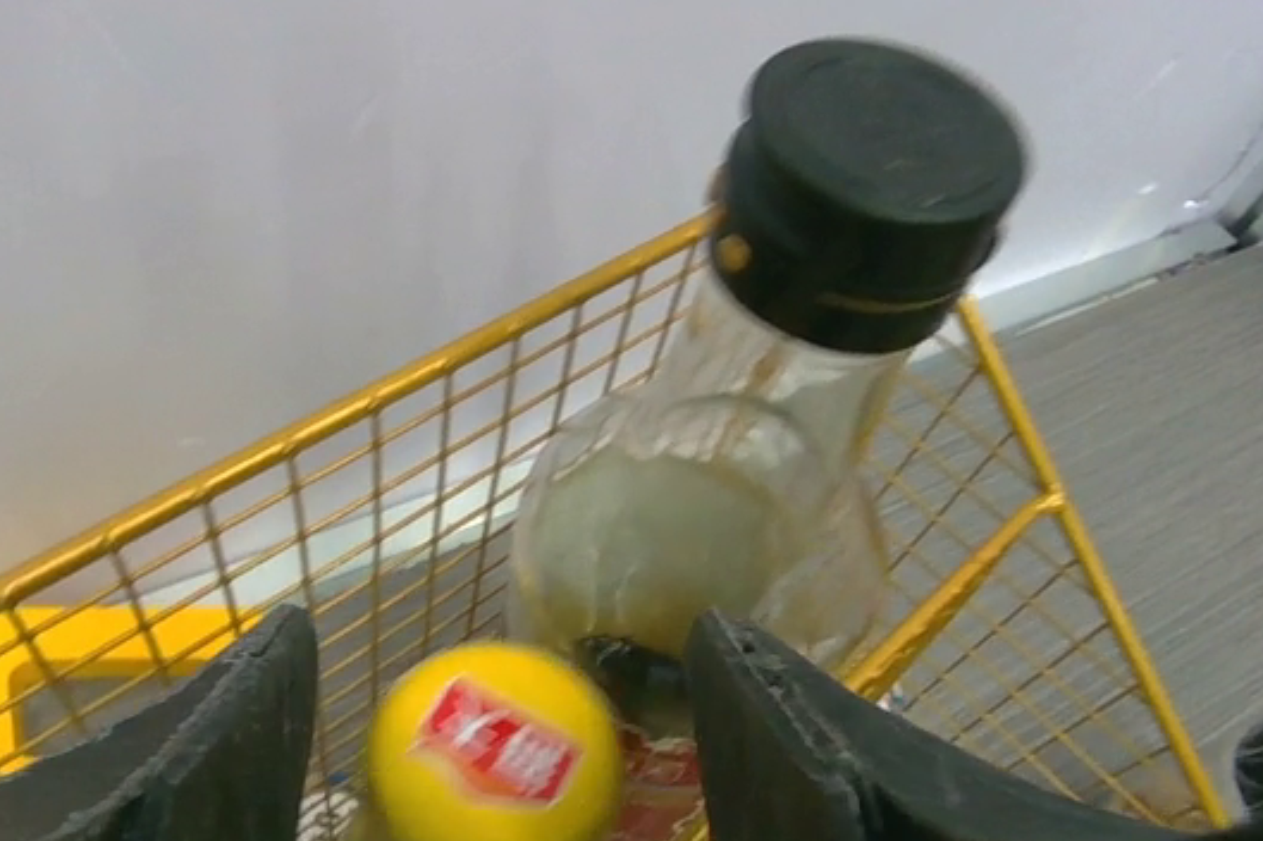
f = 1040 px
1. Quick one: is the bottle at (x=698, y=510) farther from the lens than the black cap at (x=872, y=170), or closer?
farther
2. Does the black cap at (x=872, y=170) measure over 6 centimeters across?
No.
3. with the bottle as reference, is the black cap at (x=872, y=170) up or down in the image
up
